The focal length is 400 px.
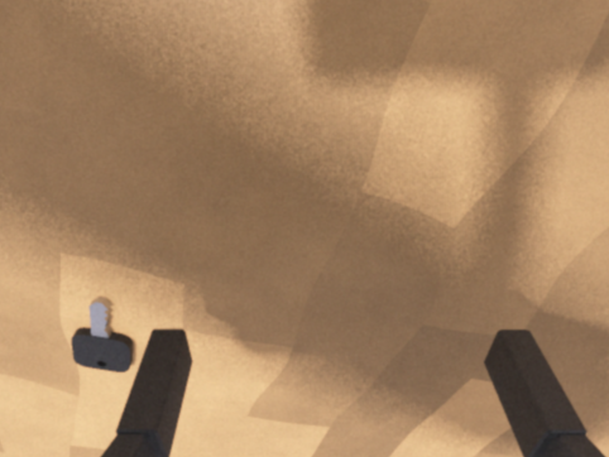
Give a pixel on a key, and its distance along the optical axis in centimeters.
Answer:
[101, 342], 16.3 centimeters

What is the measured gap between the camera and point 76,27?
0.091m

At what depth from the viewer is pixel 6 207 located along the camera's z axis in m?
0.125

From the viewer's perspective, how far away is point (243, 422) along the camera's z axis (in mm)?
208

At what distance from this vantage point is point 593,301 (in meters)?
0.147

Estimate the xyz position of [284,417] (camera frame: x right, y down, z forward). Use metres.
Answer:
(-0.010, 0.092, 0.204)

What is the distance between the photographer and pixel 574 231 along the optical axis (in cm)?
12.7

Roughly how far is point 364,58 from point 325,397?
15.3 cm

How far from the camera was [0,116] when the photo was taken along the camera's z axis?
0.346ft

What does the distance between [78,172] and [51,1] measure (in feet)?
0.151

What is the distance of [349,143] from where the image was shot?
109 millimetres

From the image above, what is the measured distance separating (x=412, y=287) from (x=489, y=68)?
0.253 feet

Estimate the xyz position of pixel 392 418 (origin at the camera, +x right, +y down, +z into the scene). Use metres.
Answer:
(0.042, 0.091, 0.203)

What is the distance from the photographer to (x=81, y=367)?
0.181 m

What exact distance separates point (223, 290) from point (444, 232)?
0.079m
